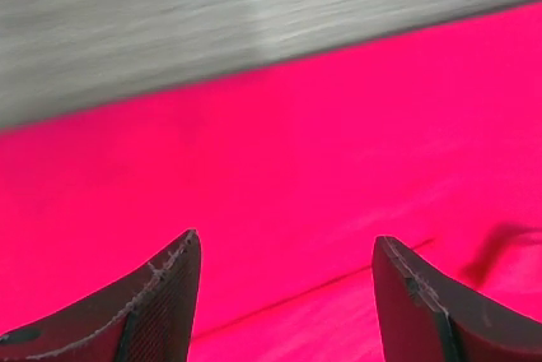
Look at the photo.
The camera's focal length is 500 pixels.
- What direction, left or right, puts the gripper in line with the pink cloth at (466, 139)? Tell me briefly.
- The pink cloth? right.
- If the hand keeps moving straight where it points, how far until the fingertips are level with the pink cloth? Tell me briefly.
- Close to 0.09 m.
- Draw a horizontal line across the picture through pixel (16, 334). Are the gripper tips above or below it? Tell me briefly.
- In the picture, the gripper tips are above pixel (16, 334).
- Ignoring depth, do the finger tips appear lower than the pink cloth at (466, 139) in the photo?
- Yes.
